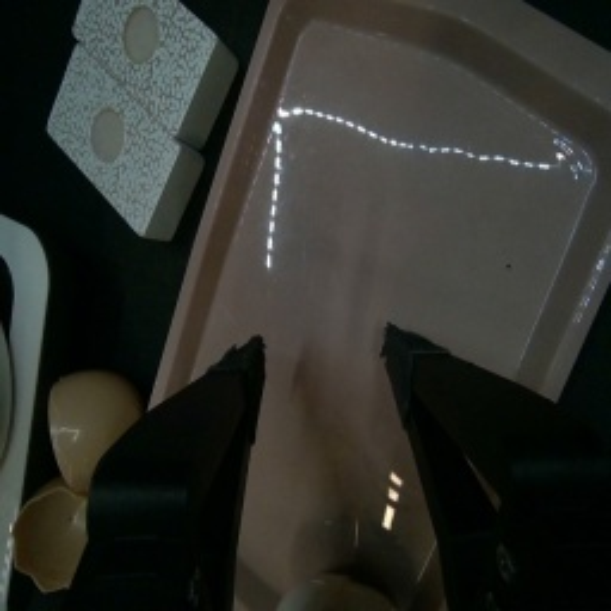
Question: How far from the camera would you say the pink plate at column 404, row 263 is?
Answer: Approximately 148 millimetres.

Question: How far is it from the pink plate at column 404, row 263 over to the surface at column 144, row 199?
Answer: Approximately 113 millimetres.

Question: What's the distance from my viewpoint to the surface at column 516, row 349?
Answer: Approximately 136 millimetres.

Question: What's the z-distance of the surface at column 461, row 173 from the camera?
Answer: Approximately 141 millimetres.

